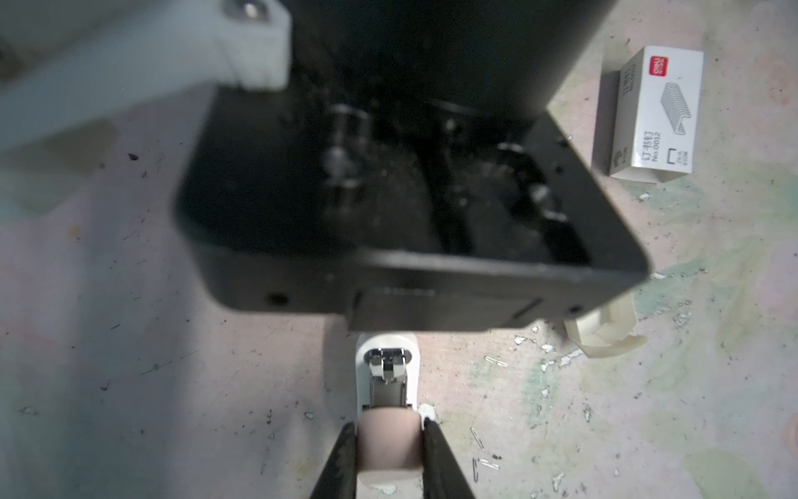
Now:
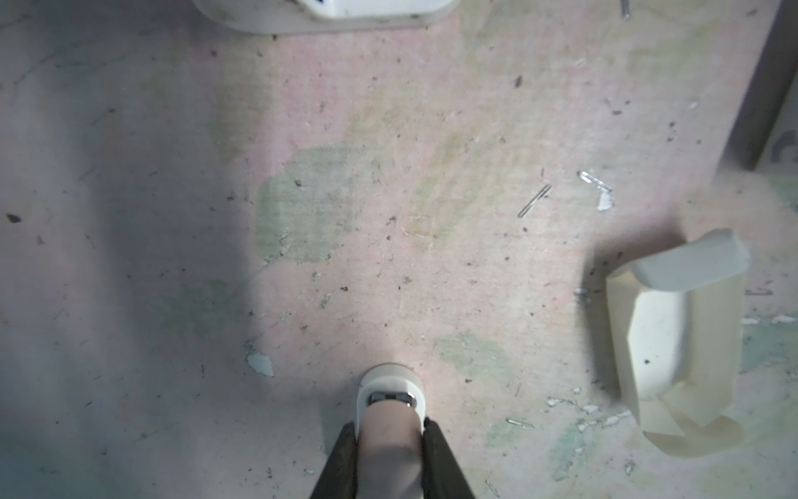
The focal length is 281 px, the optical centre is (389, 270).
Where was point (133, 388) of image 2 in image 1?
[166, 310]
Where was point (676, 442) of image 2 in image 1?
[608, 355]
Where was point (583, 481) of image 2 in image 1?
[554, 430]
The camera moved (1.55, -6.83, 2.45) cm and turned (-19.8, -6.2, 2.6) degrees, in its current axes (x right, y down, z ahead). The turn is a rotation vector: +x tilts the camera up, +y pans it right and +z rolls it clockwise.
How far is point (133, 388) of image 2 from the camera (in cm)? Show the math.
Same point in image 1: (166, 310)
Lens distortion: small, but non-square pixels can throw off triangulation
Depth by eye ≈ 11.2 cm
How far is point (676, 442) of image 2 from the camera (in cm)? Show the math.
Same point in image 1: (608, 355)
Lens distortion: small, but non-square pixels can throw off triangulation
Depth by eye ≈ 9.8 cm
